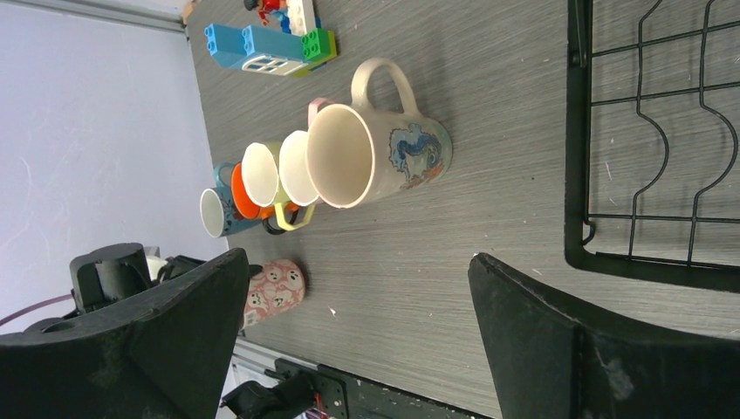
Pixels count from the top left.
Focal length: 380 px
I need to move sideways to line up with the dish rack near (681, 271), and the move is 22 cm right.
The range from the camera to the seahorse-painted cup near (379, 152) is 31 cm.
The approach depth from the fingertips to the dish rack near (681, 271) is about 5 cm.
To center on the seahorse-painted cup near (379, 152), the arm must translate right.
